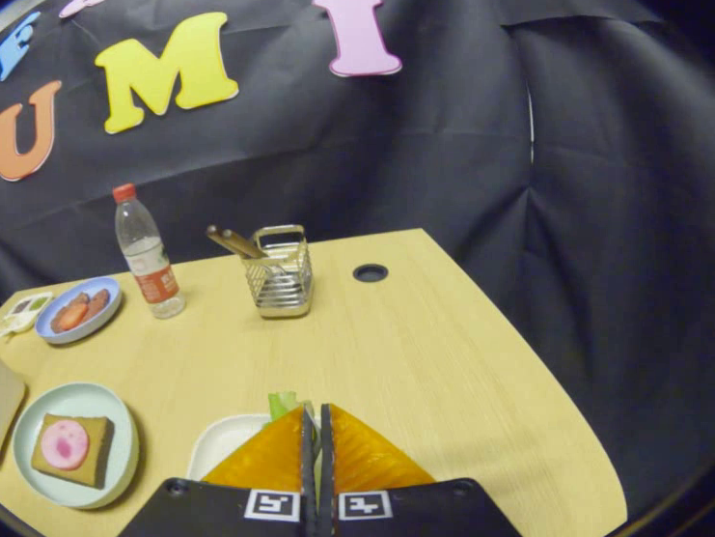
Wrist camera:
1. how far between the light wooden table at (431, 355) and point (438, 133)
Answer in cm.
61.5 cm
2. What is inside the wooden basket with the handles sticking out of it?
The basket is metal, not wooden; it holds utensils.
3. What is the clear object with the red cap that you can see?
It is a plastic bottle with a red and white label.
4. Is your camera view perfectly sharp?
No, it's slightly soft.
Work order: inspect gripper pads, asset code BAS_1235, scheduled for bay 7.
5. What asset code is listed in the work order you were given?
BAS_1235
